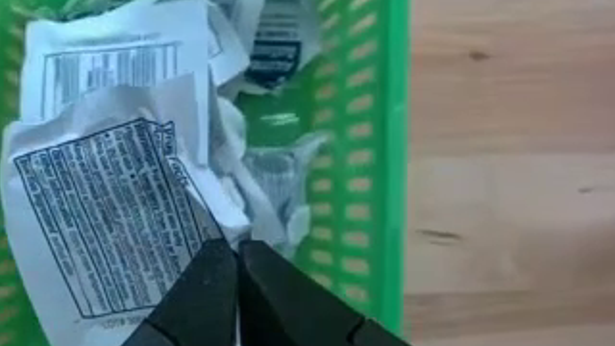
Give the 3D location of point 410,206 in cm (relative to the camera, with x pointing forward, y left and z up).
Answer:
(21.5, -3.2, -1.1)

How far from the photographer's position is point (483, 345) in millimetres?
218

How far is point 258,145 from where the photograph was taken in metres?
0.20

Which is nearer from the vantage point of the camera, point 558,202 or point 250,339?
point 250,339

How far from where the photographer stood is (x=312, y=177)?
0.638ft

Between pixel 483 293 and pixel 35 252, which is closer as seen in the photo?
pixel 35 252

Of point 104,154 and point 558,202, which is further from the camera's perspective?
point 558,202

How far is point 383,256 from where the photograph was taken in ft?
0.51

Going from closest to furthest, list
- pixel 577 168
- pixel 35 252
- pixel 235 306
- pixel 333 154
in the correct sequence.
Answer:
pixel 235 306
pixel 35 252
pixel 333 154
pixel 577 168

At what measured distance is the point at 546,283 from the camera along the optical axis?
223mm

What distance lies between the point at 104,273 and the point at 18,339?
8.1 centimetres

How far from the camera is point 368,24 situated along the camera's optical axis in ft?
0.55

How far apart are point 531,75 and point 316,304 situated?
16.8 centimetres

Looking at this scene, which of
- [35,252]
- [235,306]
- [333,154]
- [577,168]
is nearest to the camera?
[235,306]

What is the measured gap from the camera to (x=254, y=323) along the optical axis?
0.09 m

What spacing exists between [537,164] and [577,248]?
0.101ft

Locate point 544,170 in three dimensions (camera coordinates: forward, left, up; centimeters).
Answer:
(22.5, -7.7, 0.1)

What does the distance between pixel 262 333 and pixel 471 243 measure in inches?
5.73

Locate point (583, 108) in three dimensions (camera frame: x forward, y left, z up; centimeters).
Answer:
(22.9, -9.0, 2.2)

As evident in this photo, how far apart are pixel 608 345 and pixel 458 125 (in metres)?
0.09

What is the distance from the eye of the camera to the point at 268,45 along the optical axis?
0.20 m

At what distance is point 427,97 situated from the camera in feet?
0.72
